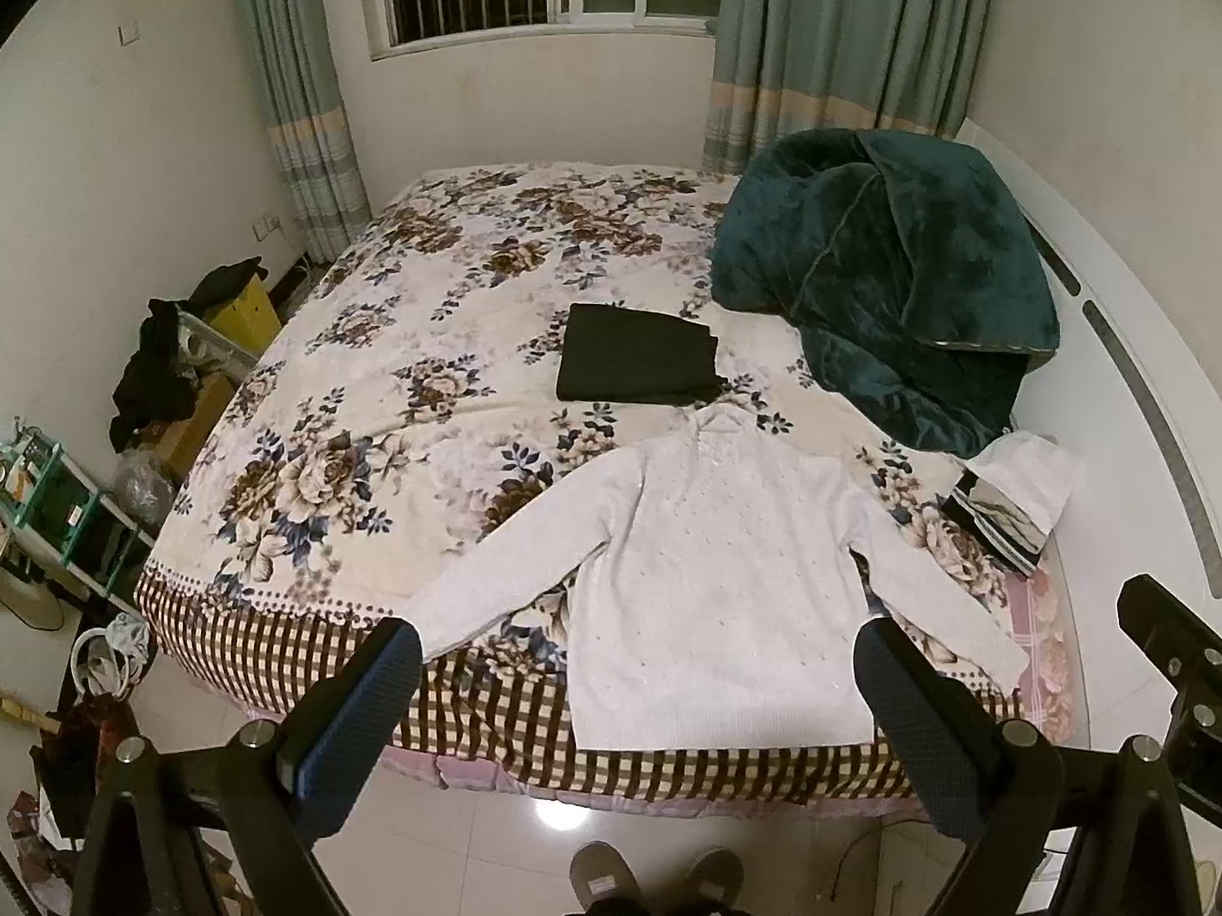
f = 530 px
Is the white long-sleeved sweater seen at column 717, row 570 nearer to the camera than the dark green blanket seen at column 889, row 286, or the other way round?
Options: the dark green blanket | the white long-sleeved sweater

the white long-sleeved sweater

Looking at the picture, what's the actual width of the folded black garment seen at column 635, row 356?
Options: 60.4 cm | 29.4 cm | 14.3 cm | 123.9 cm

29.4 cm

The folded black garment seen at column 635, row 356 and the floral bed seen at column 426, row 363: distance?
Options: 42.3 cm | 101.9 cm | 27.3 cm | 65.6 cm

42.3 cm

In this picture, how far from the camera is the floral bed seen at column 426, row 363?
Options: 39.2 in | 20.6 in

39.2 in

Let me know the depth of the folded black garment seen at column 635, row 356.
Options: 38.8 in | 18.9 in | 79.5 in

38.8 in

